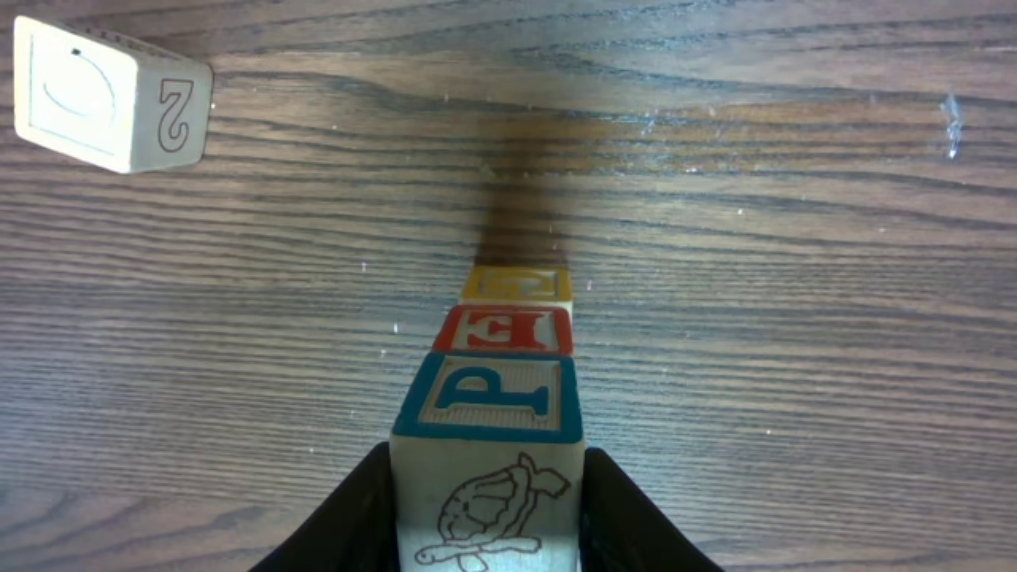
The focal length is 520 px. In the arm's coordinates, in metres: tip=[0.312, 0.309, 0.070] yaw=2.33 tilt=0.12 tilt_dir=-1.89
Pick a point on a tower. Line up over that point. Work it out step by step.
Tower: at (487, 396)
Going straight down, the gripper lands at: (502, 472)
Error right in the picture: about -0.003 m
Error up in the picture: about 0.018 m
Picture right, in the arm's axes = (cos(yaw), sin(yaw)) = (cos(2.33), sin(2.33)) = (-0.688, 0.725)
Picture up, in the arm's axes = (-sin(yaw), cos(yaw)) = (-0.725, -0.688)
Move = error right * picture right + error up * picture up = -0.003 * (-0.688, 0.725) + 0.018 * (-0.725, -0.688) = (-0.011, -0.015) m
New position = tip + move = (0.312, 0.309) + (-0.011, -0.015) = (0.301, 0.294) m
Distance to move = sqrt((-0.011)^2 + (-0.015)^2) = 0.019 m
Lined up before moving (within 0.02 m)? 0.019 < 0.02, so yes
